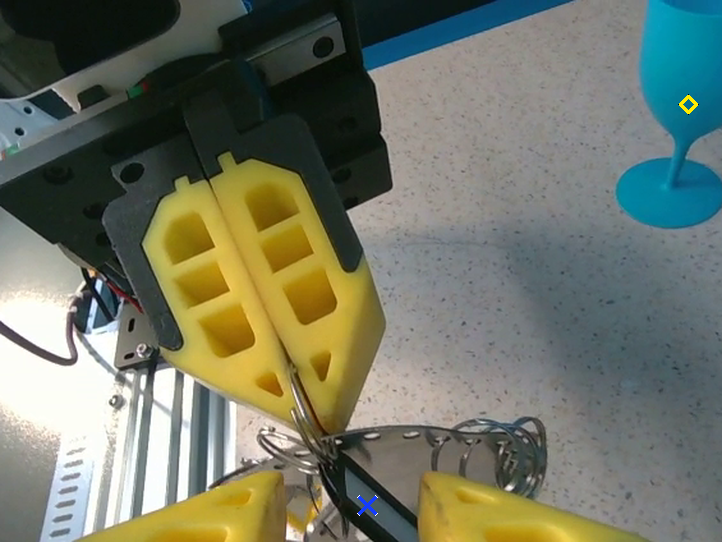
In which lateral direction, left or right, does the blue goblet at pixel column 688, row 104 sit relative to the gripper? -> Right
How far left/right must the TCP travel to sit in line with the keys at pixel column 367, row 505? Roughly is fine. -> 3 mm right
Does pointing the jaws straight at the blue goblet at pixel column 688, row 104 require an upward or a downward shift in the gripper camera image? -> Up
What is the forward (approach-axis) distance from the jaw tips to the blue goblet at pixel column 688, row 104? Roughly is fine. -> 256 mm
